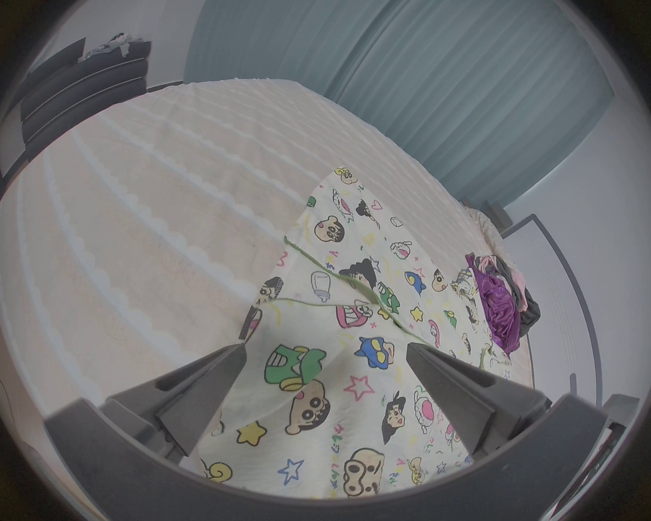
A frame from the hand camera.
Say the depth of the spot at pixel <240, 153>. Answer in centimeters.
23 cm

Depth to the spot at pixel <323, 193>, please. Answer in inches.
11 in

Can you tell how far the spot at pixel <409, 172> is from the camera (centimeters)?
66 cm

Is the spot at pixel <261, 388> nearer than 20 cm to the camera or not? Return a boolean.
true

